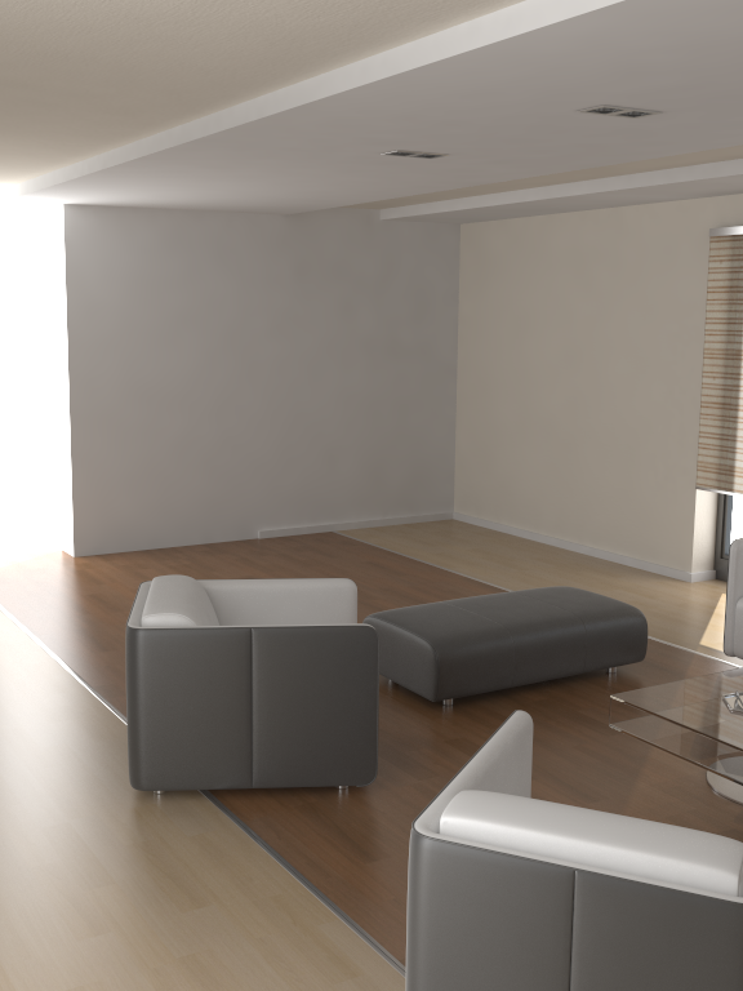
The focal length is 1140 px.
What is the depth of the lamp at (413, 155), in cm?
538.3
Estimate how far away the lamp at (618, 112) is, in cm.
422.0
